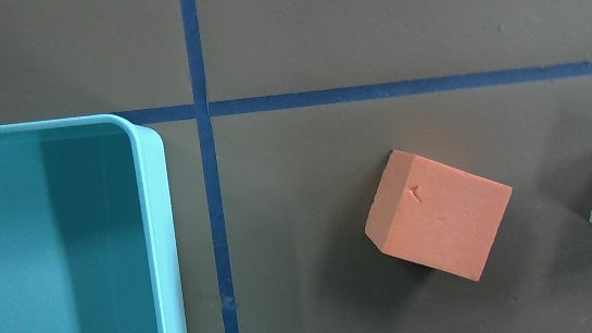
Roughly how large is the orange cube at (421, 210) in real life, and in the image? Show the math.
True size ≈ 7.8 cm
Edges: (376, 195), (494, 236)
Size in pixels = √((494 − 376)² + (236 − 195)²) = 125 px
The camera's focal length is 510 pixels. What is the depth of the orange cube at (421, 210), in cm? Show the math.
Depth = focal length × true size ÷ size in pixels = 510 × 7.8 ÷ 125 = 31.8 cm
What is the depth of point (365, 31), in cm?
33.8
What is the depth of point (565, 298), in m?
0.372
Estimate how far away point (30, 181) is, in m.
0.337
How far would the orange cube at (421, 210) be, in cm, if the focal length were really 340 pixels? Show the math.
Depth = focal length × true size ÷ size in pixels = 340 × 7.8 ÷ 125 = 21.2 cm
